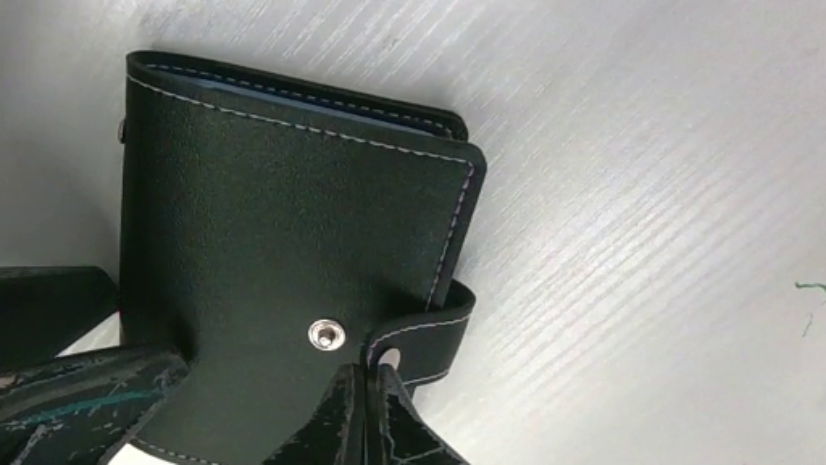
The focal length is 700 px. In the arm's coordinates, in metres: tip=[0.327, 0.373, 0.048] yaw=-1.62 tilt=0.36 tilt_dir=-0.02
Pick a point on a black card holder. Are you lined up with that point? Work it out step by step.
Black card holder: at (302, 183)
Spot straight below the gripper: (366, 332)
Offset right in the image ≈ -0.013 m
Offset up in the image ≈ 0.036 m
Image right, in the arm's axes = (cos(yaw), sin(yaw)) = (cos(-1.62), sin(-1.62)) = (-0.049, -0.999)
Image up, in the arm's axes = (-sin(yaw), cos(yaw)) = (0.999, -0.049)
Move = offset right × image right + offset up × image up = -0.013 × (-0.049, -0.999) + 0.036 × (0.999, -0.049) = (0.037, 0.011) m
Goal = tip + move = (0.327, 0.373) + (0.037, 0.011) = (0.364, 0.384) m
Distance to move = √(0.037² + 0.011²) = 0.039 m
Lined up (within 0.02 m)? 0.039 ≥ 0.02, so no
